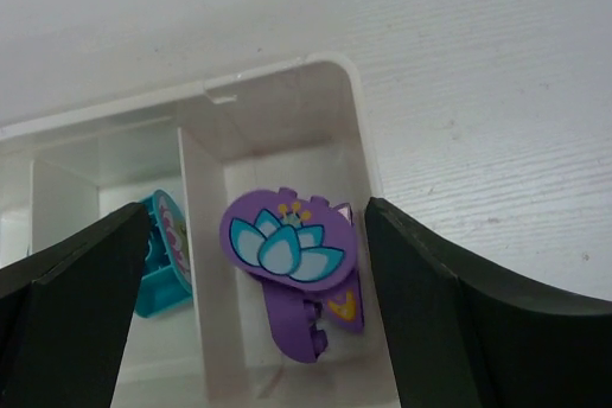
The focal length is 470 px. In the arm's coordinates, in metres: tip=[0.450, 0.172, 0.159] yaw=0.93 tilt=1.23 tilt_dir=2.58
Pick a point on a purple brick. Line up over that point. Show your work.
Purple brick: pixel (288, 260)
Spot straight below the gripper: (294, 241)
Offset right in the image ≈ -0.003 m
Offset up in the image ≈ -0.007 m
Image right, in the arm's axes = (cos(yaw), sin(yaw)) = (cos(0.93), sin(0.93)) = (0.598, 0.802)
Image up, in the arm's axes = (-sin(yaw), cos(yaw)) = (-0.802, 0.598)
Move = offset right * image right + offset up * image up = -0.003 * (0.598, 0.802) + (-0.007) * (-0.802, 0.598) = (0.004, -0.007) m
Target = tip + move = (0.450, 0.172) + (0.004, -0.007) = (0.454, 0.165) m
Length of the move = sqrt(0.004^2 + (-0.007)^2) = 0.008 m
Lined up to begin with (within 0.02 m)? 0.008 < 0.02, so yes
